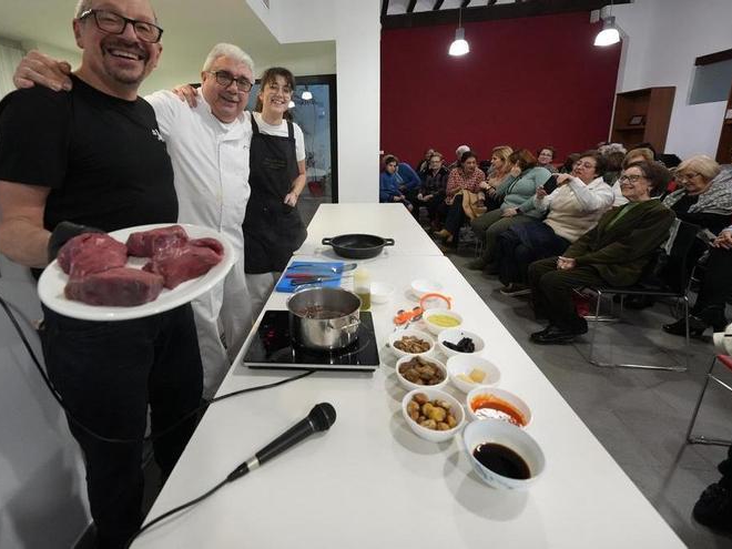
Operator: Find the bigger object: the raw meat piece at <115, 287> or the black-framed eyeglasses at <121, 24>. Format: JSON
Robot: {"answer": "black-framed eyeglasses"}
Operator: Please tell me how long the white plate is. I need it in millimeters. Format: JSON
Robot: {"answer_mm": 268}
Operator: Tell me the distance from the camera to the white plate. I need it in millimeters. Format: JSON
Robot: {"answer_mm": 634}
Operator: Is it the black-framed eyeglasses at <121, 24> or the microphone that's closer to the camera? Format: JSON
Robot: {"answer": "microphone"}
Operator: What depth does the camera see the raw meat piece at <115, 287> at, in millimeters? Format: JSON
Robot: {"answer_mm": 649}
